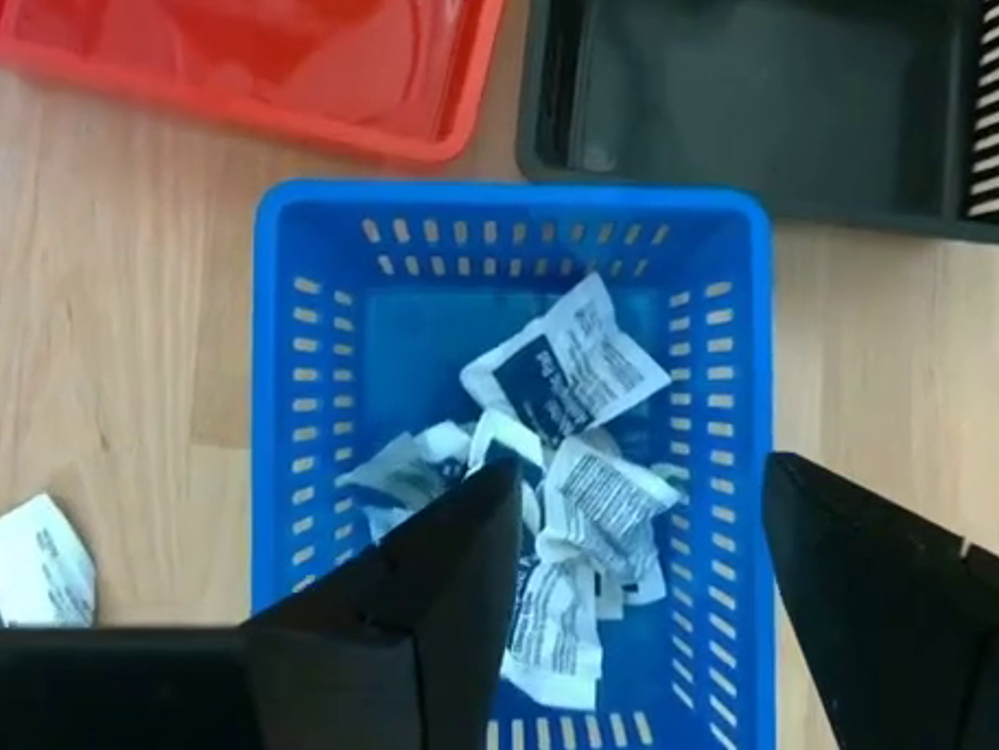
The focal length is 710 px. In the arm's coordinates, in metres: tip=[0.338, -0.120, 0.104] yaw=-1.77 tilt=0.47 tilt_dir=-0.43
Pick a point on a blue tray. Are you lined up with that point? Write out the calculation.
Blue tray: at (307, 401)
Going straight down, the gripper lands at: (582, 464)
Error right in the picture ≈ -0.066 m
Error up in the picture ≈ 0.015 m
Picture right, in the arm's axes = (cos(yaw), sin(yaw)) = (cos(-1.77), sin(-1.77)) = (-0.198, -0.980)
Picture up, in the arm's axes = (-sin(yaw), cos(yaw)) = (0.980, -0.198)
Move = error right * picture right + error up * picture up = -0.066 * (-0.198, -0.980) + 0.015 * (0.980, -0.198) = (0.028, 0.062) m
Target = tip + move = (0.338, -0.120) + (0.028, 0.062) = (0.366, -0.058) m
Distance to move = sqrt(0.028^2 + 0.062^2) = 0.068 m
Lined up (within 0.02 m)? 0.068 >= 0.02, so no
